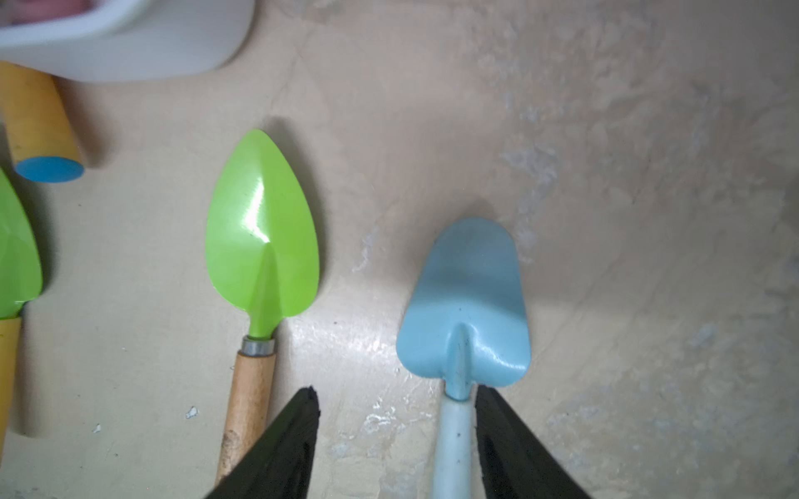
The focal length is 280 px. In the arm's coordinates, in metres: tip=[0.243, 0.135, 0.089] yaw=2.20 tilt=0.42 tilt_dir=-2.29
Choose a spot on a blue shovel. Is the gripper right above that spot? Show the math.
Blue shovel: pixel (464, 333)
Spot straight below the gripper: (407, 334)
Gap right in the image ≈ 0.032 m
Gap up in the image ≈ 0.004 m
Image right, in the arm's axes = (cos(yaw), sin(yaw)) = (cos(2.20), sin(2.20)) = (-0.589, 0.808)
Image up, in the arm's axes = (-sin(yaw), cos(yaw)) = (-0.808, -0.589)
Move = gap right × image right + gap up × image up = 0.032 × (-0.589, 0.808) + 0.004 × (-0.808, -0.589) = (-0.022, 0.024) m
Target = tip + move = (0.243, 0.135) + (-0.022, 0.024) = (0.221, 0.159) m
Distance to move = √((-0.022)² + 0.024²) = 0.033 m
Lined up (within 0.02 m)? 0.033 ≥ 0.02, so no
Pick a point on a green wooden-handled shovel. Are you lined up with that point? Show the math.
Green wooden-handled shovel: pixel (262, 248)
Spot straight below the gripper: (407, 334)
Gap right in the image ≈ -0.091 m
Gap up in the image ≈ 0.045 m
Image right, in the arm's axes = (cos(yaw), sin(yaw)) = (cos(2.20), sin(2.20)) = (-0.589, 0.808)
Image up, in the arm's axes = (-sin(yaw), cos(yaw)) = (-0.808, -0.589)
Move = gap right × image right + gap up × image up = -0.091 × (-0.589, 0.808) + 0.045 × (-0.808, -0.589) = (0.017, -0.100) m
Target = tip + move = (0.243, 0.135) + (0.017, -0.100) = (0.260, 0.035) m
Distance to move = √(0.017² + (-0.100)²) = 0.101 m
Lined up (within 0.02 m)? 0.101 ≥ 0.02, so no
